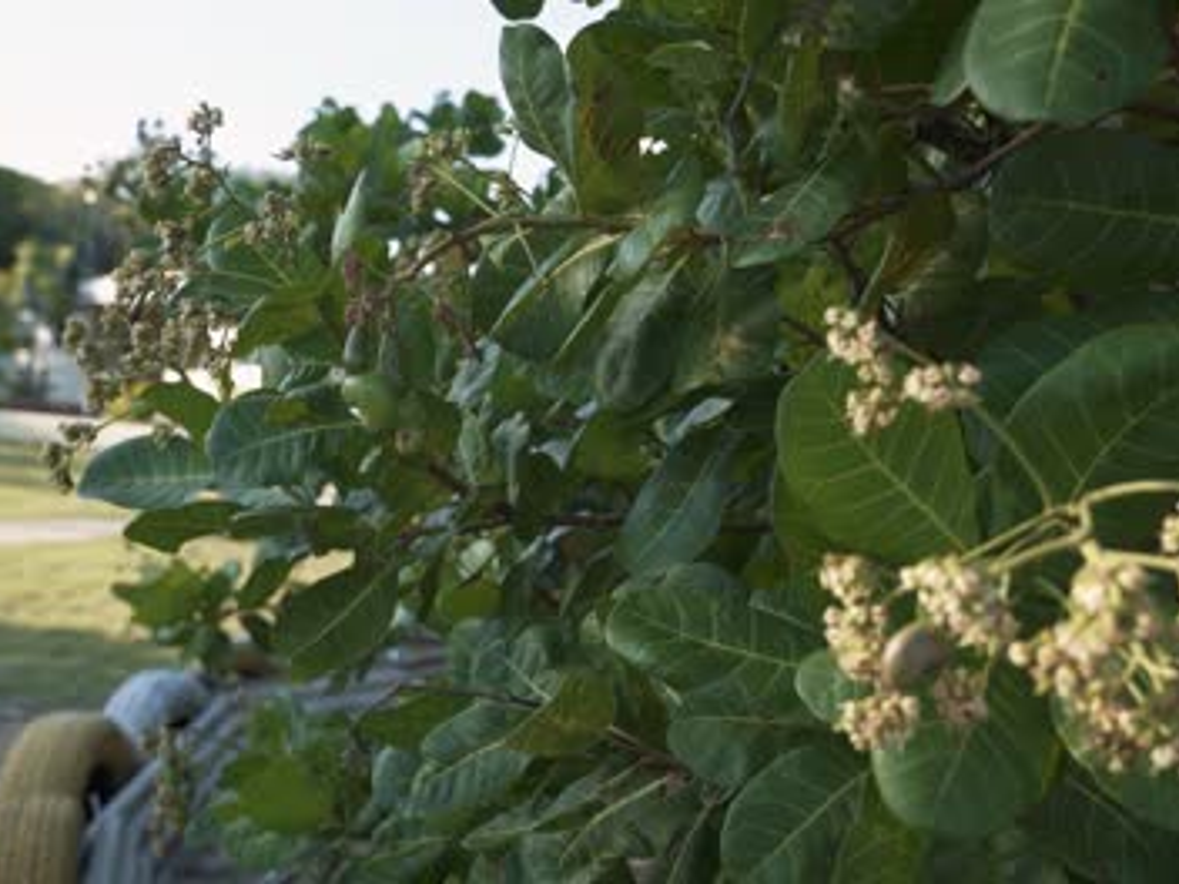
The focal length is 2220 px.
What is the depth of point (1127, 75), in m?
0.973
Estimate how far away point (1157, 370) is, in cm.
100.4
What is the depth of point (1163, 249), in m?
1.120
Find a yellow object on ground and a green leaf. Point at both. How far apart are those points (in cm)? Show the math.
Yellow object on ground: at (65, 758), depth ~ 316.8 cm
Green leaf: at (1120, 212), depth ~ 111.6 cm
Gap across the image ~ 120.7 cm
Depth gap = 316.8 - 111.6 = 205.2 cm
Total distance = sqrt(gap across the image**2 + depth gap**2) = sqrt(120.7**2 + 205.2**2) = 238.1 cm
